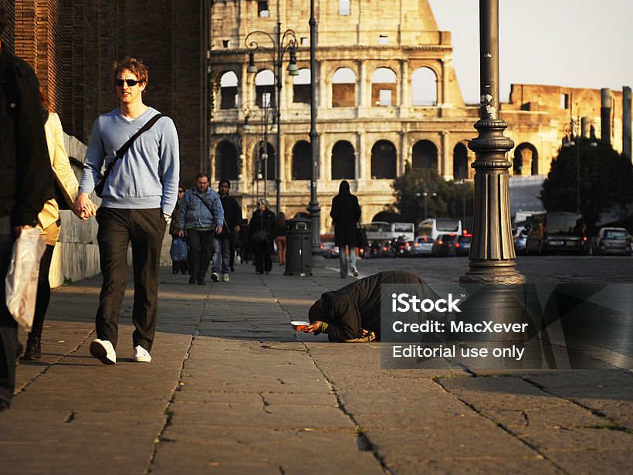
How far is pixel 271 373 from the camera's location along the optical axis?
6601 mm

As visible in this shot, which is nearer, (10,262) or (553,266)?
(10,262)

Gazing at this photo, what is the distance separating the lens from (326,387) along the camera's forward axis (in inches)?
238

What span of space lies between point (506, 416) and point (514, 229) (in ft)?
211

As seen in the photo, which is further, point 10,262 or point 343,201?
point 343,201

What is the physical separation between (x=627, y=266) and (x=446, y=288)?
69.9ft

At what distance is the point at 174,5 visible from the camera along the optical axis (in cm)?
3159

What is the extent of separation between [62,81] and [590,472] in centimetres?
1355

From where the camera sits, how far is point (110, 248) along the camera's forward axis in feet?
21.9

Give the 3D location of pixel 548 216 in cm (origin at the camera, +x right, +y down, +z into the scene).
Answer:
(974, -88, 5322)

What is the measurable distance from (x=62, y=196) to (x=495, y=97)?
363cm

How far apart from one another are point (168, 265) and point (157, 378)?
20.9 m

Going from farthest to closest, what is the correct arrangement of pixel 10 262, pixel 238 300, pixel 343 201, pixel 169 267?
pixel 169 267 > pixel 343 201 > pixel 238 300 > pixel 10 262

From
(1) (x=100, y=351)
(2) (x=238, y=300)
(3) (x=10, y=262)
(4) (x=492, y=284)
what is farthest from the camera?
(2) (x=238, y=300)

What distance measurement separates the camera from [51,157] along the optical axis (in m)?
6.84

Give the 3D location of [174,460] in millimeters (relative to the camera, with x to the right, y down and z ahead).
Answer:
(-461, 726, 4114)

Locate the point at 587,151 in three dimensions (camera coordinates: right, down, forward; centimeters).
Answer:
(1563, -495, 7319)

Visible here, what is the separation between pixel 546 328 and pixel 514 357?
682 mm

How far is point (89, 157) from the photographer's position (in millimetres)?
6879

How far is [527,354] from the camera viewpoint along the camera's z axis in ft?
23.6

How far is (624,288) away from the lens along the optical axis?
51.4 feet

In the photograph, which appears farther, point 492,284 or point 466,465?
point 492,284

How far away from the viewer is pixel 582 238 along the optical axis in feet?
172
